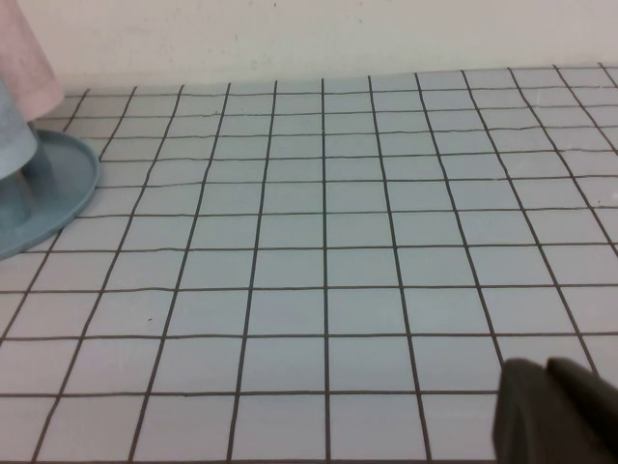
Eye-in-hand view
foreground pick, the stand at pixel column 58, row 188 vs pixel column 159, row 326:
pixel column 159, row 326
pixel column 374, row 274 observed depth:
35cm
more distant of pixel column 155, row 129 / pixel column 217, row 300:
pixel column 155, row 129
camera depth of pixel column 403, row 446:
27cm
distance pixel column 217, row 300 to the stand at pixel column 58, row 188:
16cm
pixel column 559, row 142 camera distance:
46cm
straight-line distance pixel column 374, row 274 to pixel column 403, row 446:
11cm
